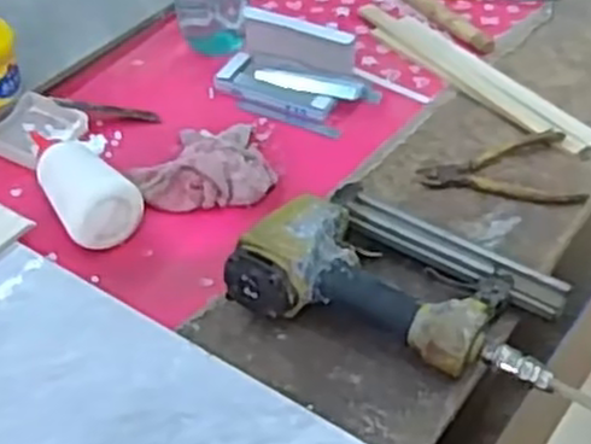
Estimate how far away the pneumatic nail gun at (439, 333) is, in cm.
66.9
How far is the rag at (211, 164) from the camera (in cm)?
77.5
